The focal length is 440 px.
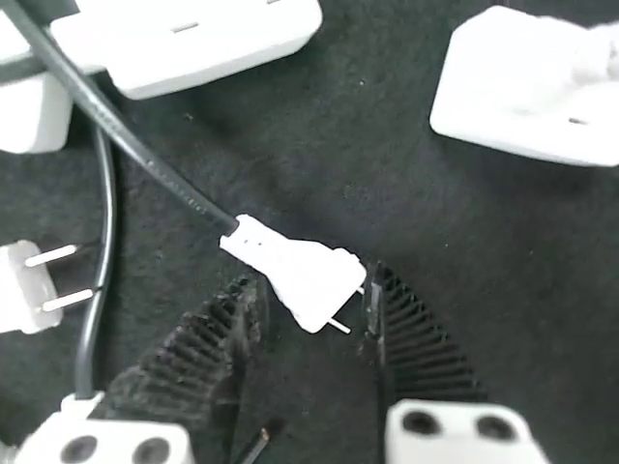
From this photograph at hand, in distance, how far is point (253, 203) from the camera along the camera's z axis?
12.9 centimetres

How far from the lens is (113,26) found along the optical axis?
3.81 inches

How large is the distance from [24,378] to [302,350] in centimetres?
8.5

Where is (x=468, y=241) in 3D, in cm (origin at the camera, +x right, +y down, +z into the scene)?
(5.1, 0.5, 13.6)

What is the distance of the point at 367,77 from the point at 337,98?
0.010 meters

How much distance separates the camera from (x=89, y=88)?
97 mm

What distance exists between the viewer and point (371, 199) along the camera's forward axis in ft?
0.429

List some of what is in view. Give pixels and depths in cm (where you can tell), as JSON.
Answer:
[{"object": "flat socket block", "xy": [185, 40], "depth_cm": 9.9}, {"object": "white two-prong plug", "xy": [295, 272], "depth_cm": 11.9}, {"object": "rubbery black cable", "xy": [146, 159]}, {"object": "thin metal prongs", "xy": [338, 324], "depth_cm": 13.8}]

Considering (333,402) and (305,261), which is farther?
(333,402)

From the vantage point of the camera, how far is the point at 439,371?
9.0cm

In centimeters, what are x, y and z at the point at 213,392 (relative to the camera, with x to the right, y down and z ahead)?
(-1.8, 3.3, 8.7)

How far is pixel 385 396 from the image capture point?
0.085 m

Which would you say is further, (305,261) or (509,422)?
(305,261)

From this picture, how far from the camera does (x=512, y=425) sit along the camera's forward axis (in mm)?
75

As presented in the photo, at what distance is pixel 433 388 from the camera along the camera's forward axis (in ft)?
0.282

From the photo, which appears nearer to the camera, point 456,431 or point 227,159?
point 456,431

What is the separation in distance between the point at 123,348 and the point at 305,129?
0.086 m

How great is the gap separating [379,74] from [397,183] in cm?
3.1
